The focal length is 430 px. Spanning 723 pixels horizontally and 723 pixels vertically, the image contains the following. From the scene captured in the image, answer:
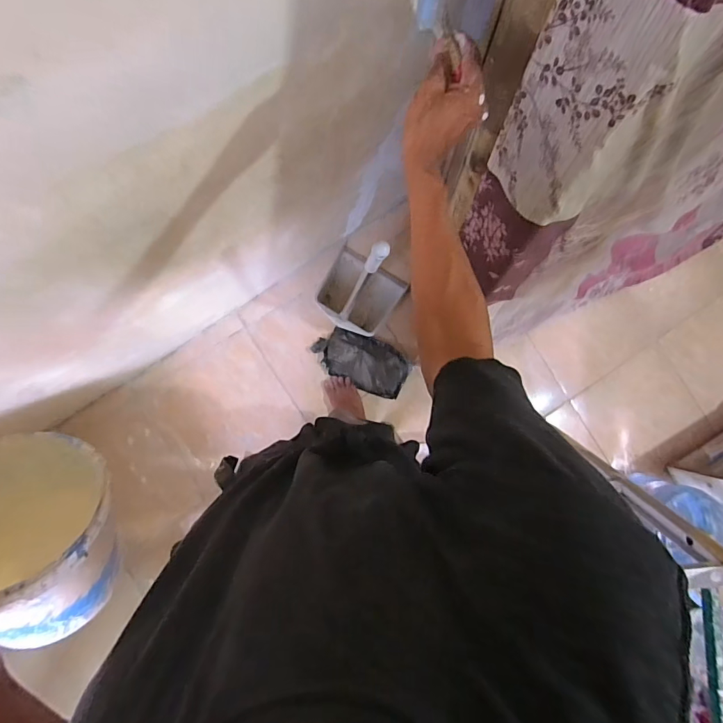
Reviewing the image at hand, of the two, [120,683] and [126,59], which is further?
[126,59]

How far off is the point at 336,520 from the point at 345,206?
3.399 feet

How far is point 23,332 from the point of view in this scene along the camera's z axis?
73.1 cm

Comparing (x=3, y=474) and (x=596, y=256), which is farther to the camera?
(x=596, y=256)

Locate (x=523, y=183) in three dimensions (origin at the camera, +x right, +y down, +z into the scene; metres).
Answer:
(0.228, -0.250, 0.611)

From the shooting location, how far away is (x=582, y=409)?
4.628 feet

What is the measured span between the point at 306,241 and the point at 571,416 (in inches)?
39.93

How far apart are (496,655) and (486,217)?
0.683 metres

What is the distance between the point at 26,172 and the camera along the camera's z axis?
461 millimetres

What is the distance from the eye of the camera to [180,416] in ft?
4.453

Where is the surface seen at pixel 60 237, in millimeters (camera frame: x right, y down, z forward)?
(-410, -169, 593)

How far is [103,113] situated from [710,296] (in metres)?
1.760

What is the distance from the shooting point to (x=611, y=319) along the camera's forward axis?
1430 mm

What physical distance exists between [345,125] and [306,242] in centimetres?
45.8

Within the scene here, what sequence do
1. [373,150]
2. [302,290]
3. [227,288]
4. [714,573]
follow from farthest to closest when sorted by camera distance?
1. [302,290]
2. [227,288]
3. [373,150]
4. [714,573]

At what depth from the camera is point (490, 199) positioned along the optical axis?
2.311ft

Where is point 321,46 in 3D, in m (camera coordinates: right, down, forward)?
(-0.053, -0.418, 0.578)

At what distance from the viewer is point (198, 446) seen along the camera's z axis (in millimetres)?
1352

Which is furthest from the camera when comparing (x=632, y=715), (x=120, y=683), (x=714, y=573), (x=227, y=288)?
(x=227, y=288)

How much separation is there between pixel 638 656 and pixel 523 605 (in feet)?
0.139

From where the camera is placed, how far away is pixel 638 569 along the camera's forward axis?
0.615ft

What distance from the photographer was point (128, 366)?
121.2 centimetres

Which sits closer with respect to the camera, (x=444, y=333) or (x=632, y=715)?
(x=632, y=715)
